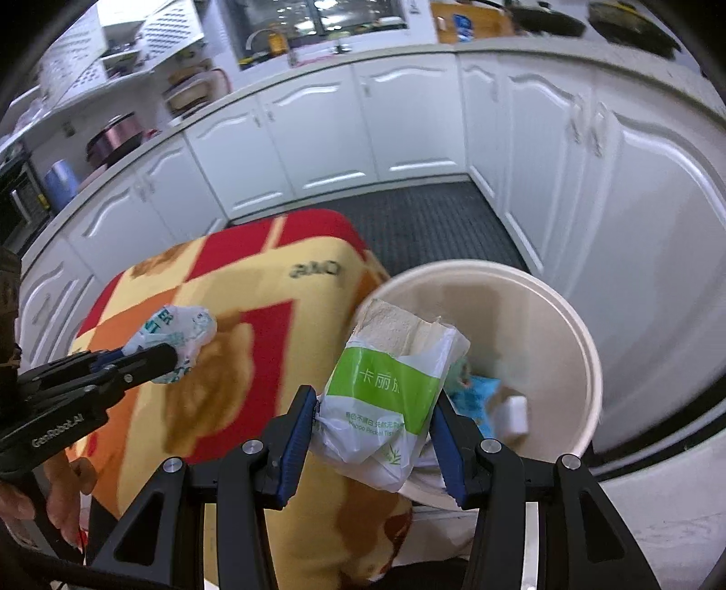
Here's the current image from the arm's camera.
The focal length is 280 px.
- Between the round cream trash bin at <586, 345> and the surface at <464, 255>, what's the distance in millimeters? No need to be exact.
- 805 millimetres
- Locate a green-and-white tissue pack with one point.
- <386, 395>
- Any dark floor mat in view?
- Yes
